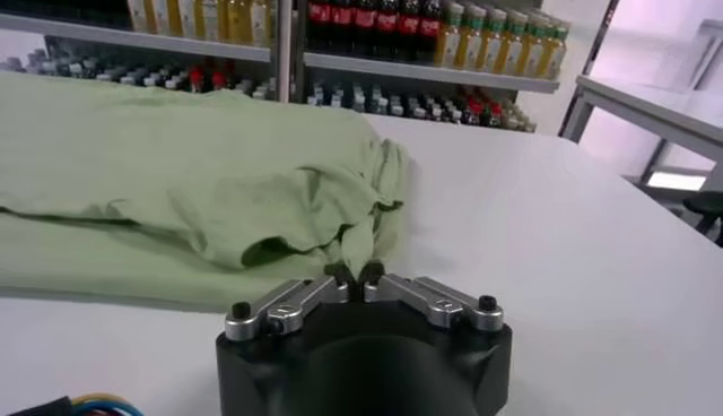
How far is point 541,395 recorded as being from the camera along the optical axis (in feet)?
0.555

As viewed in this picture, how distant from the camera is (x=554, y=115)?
1474 mm

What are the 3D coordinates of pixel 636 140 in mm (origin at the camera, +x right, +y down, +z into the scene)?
(1540, -390, 2083)

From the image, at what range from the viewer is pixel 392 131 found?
453 millimetres

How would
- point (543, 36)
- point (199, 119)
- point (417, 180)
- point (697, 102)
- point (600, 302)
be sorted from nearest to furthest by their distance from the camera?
point (600, 302), point (417, 180), point (199, 119), point (697, 102), point (543, 36)

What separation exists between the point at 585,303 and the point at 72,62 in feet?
5.253

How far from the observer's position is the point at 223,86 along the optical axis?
1.244m

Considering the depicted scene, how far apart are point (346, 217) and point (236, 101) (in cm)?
29.3

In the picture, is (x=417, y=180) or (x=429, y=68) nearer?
(x=417, y=180)

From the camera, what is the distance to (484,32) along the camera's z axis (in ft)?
3.957

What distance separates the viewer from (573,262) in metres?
0.262

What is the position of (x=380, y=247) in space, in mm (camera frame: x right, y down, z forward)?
(10, 25, 250)

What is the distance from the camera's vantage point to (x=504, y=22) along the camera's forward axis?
1.195 meters

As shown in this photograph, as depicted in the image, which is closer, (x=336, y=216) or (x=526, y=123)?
(x=336, y=216)

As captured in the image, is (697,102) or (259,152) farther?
(697,102)

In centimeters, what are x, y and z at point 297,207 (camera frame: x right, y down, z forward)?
(-4.8, -0.2, 26.4)

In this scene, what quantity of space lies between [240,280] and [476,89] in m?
1.445

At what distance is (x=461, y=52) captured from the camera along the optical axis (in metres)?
1.231

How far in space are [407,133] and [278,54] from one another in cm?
80.7

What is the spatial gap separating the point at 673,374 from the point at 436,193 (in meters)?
0.194

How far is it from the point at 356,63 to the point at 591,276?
1113 mm

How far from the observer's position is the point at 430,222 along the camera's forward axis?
11.24 inches

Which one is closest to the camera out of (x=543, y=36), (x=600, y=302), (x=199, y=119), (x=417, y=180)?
(x=600, y=302)
